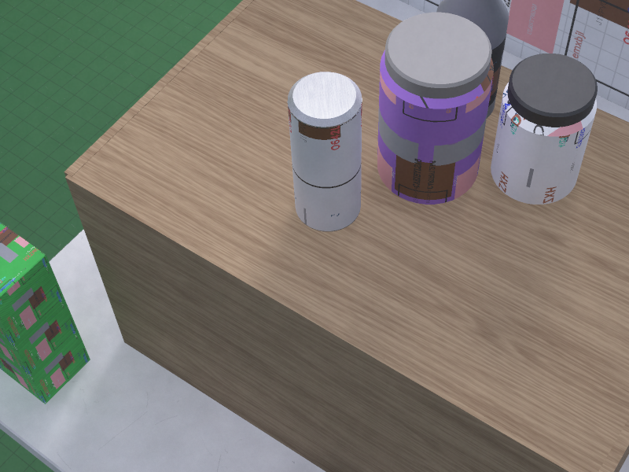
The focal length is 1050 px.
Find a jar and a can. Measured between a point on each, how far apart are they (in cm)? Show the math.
Jar: at (543, 128), depth ~ 77.5 cm
Can: at (326, 149), depth ~ 75.3 cm
Offset in the image plane ~ 16.1 cm
Depth offset = 77.5 - 75.3 = 2.2 cm
Distance = sqrt(offset in the image plane**2 + depth offset**2) = sqrt(16.1**2 + 2.2**2) = 16.2 cm
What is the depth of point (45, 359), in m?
1.027
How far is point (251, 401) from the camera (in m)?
1.004
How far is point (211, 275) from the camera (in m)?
0.846
